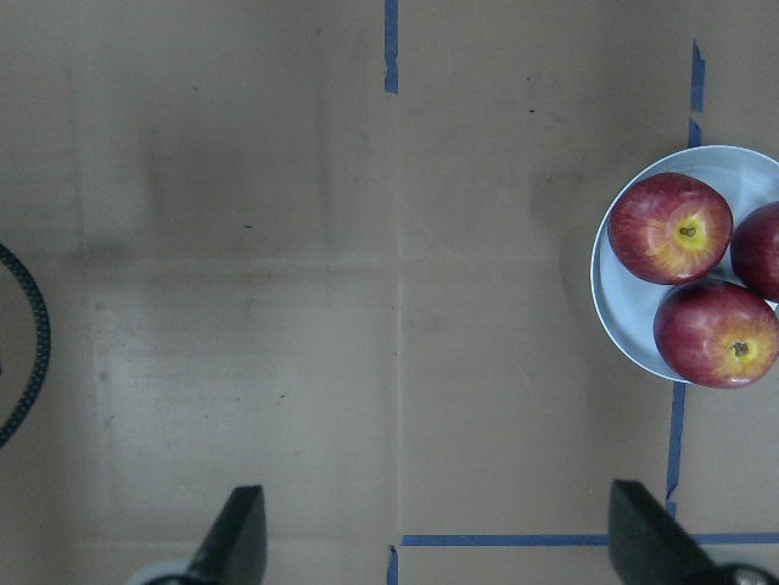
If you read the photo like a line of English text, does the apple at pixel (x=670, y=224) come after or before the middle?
after

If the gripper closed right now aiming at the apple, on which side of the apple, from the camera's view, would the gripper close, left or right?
left

